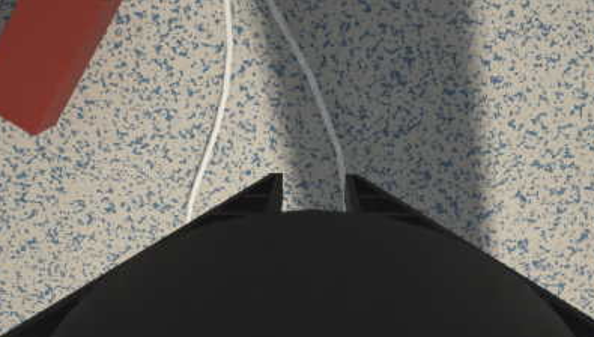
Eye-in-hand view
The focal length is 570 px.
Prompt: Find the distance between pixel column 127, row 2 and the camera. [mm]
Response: Its depth is about 254 mm.

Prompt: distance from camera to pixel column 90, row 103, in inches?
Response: That's 10.6 in.

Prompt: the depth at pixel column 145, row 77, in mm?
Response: The depth is 265 mm.

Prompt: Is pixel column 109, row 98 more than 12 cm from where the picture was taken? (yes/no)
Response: Yes

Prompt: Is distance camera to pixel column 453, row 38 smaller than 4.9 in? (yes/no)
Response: No

